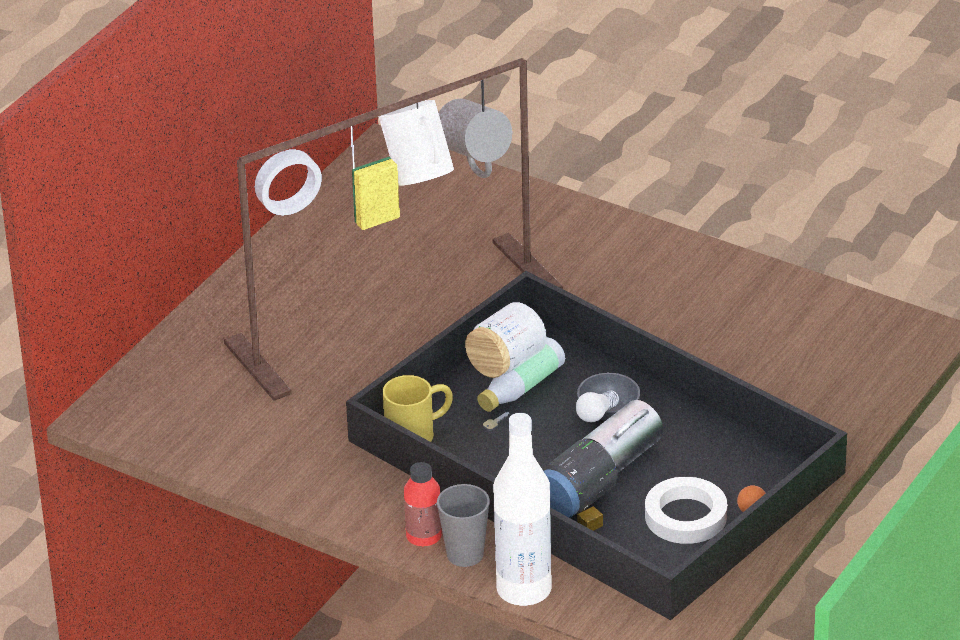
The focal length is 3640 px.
What depth would a depth sensor at the camera report for the jar @ <506, 340>? In m, please. -> 5.3 m.
How far would I have to move to get from the spot at <229, 351> to the mug @ <417, 142> in a straight line? In m, please. -> The distance is about 0.4 m.
Report the depth value at the sponge @ <375, 193>. In m, please. -> 5.3 m from the camera.
